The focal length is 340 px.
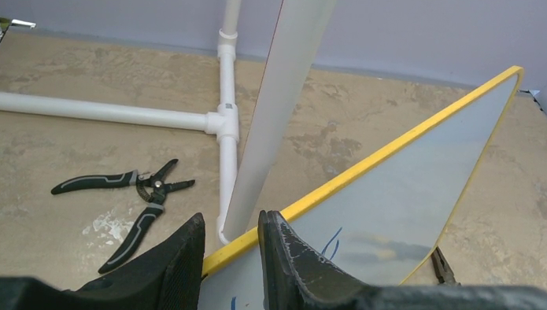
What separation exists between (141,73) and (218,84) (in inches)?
5.14

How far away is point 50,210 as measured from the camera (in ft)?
1.294

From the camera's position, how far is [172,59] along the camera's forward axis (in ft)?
1.963

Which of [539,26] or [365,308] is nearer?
[365,308]

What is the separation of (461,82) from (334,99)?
1.239ft

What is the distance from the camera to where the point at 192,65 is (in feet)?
1.975

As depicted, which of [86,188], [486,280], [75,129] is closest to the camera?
[86,188]

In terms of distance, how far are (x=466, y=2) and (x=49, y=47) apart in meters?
0.748

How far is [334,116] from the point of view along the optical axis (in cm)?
61.9

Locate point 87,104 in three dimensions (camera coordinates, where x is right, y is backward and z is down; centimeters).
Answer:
(-26.6, -46.9, -7.3)

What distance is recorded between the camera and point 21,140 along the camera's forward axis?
436 millimetres

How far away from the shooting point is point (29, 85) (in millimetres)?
490

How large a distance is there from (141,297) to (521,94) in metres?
1.029

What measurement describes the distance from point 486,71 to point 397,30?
0.277m

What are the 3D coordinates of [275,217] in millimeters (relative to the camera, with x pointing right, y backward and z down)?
(0, -130, 24)

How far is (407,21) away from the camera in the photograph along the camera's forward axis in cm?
66.9

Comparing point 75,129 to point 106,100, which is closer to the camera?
point 75,129

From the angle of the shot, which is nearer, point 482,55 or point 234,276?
point 234,276

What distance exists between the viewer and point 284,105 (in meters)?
0.207

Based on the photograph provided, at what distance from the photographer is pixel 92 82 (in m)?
0.524

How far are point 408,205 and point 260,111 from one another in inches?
5.85

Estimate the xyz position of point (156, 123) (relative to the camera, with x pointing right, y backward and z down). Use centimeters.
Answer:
(-17.4, -49.1, -4.7)

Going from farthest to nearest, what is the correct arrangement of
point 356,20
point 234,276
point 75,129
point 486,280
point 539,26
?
point 539,26
point 356,20
point 486,280
point 75,129
point 234,276
